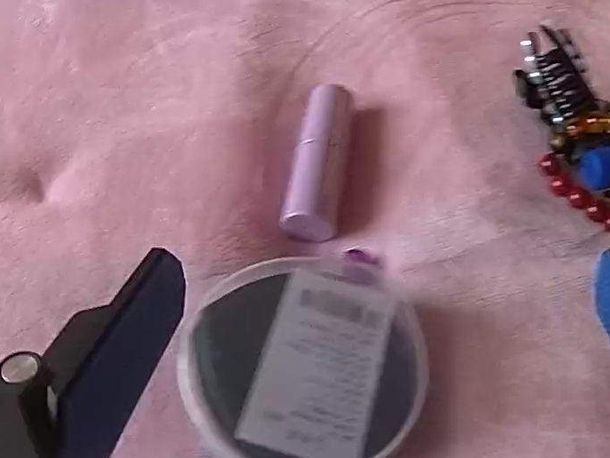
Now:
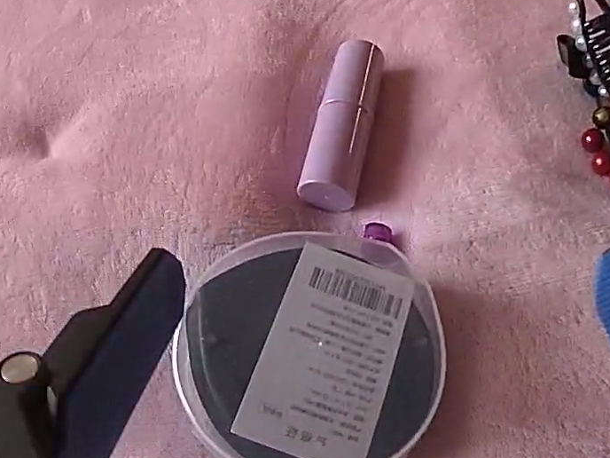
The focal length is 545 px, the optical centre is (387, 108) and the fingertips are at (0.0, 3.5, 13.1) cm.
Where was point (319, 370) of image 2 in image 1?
[313, 379]
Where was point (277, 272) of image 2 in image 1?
[270, 294]
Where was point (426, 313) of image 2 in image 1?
[406, 325]
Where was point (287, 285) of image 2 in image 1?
[279, 305]
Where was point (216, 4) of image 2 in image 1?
[197, 53]
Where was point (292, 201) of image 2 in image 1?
[278, 233]
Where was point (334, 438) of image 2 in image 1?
[330, 438]
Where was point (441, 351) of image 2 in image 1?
[421, 357]
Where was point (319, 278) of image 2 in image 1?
[308, 298]
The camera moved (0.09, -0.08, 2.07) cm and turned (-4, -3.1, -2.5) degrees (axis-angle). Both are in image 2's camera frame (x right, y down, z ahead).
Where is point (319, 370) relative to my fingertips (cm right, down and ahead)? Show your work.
Same point in image 1: (313, 379)
Lens distortion: too large to triangulate
Estimated depth ≈ 13.1 cm
Right of the camera ≈ -1.8 cm
Down from the camera ≈ 6.9 cm
From the fingertips = (right, down, depth) - fingertips = (-1.8, 6.9, 13.1) - (0.0, 3.5, 13.1) = (-1.8, 3.4, 0.0) cm
Between the fingers? no
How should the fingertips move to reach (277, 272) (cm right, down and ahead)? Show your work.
Same point in image 1: (270, 294)
Lens distortion: too large to triangulate
Estimated depth ≈ 14.7 cm
Right of the camera ≈ -3.1 cm
Down from the camera ≈ 4.6 cm
From the fingertips = (right, down, depth) - fingertips = (-3.1, 4.6, 14.7) - (0.0, 3.5, 13.1) = (-3.1, 1.1, 1.6) cm
Between the fingers? maybe
